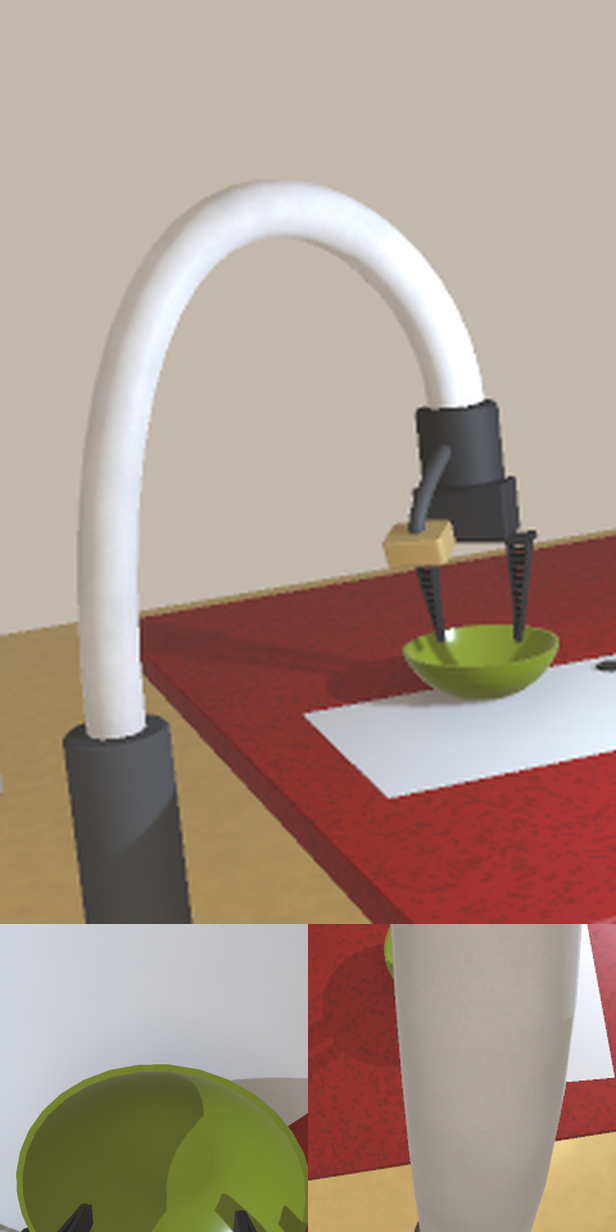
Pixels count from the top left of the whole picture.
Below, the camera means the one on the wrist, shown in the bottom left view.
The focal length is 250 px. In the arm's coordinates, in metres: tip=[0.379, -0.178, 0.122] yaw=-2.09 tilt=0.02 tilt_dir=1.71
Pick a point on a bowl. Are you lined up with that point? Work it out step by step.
Bowl: pixel (162, 1156)
Going straight down, the gripper lands at: (170, 1164)
Error right in the picture: about -0.005 m
Error up in the picture: about 0.005 m
Picture right, in the arm's axes = (cos(yaw), sin(yaw)) = (cos(-2.09), sin(-2.09)) = (-0.496, -0.868)
Picture up, in the arm's axes = (-sin(yaw), cos(yaw)) = (0.868, -0.496)
Move = error right * picture right + error up * picture up = -0.005 * (-0.496, -0.868) + 0.005 * (0.868, -0.496) = (0.007, 0.002) m
Goal = tip + move = (0.379, -0.178) + (0.007, 0.002) = (0.386, -0.176) m
Distance to move = sqrt(0.007^2 + 0.002^2) = 0.007 m
Lined up (within 0.02 m)? 0.007 < 0.02, so yes
